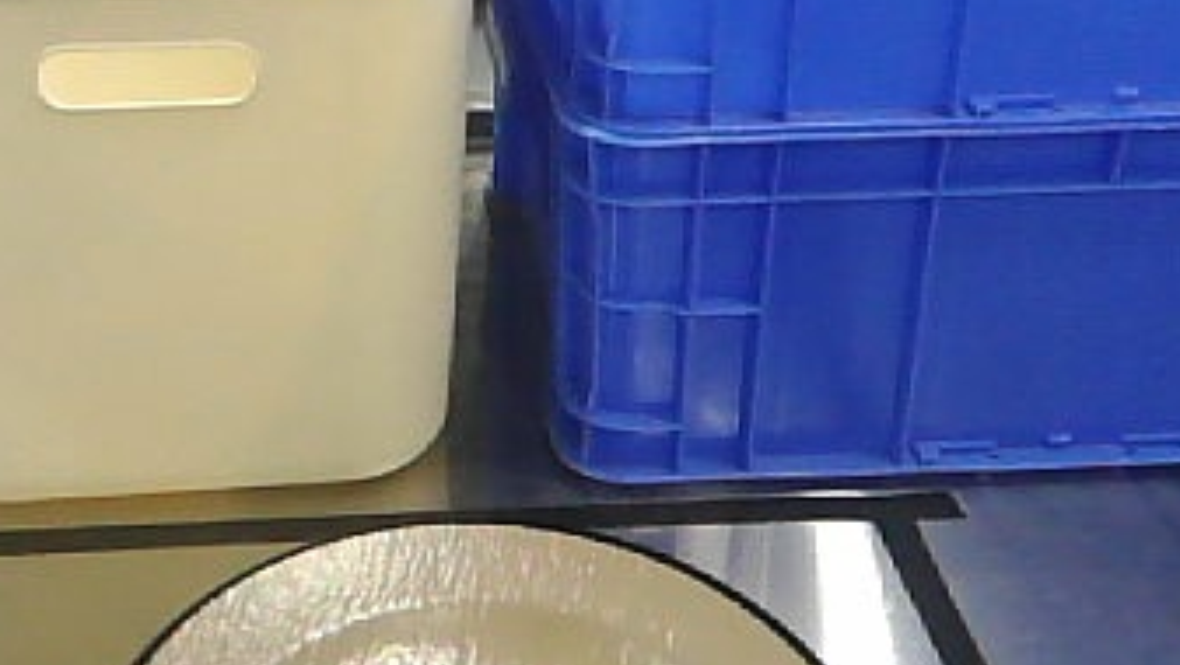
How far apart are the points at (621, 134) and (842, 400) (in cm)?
15.7
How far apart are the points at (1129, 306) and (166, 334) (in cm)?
39.3
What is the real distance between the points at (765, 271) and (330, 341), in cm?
17.3
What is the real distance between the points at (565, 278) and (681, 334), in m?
0.06
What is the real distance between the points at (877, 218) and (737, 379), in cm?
8.8
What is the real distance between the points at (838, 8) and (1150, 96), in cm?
13.3
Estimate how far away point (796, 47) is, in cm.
63.9
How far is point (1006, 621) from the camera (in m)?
0.65
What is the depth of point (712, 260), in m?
0.68
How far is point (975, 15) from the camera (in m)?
0.64
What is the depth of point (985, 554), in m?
0.69
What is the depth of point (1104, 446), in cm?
72.9
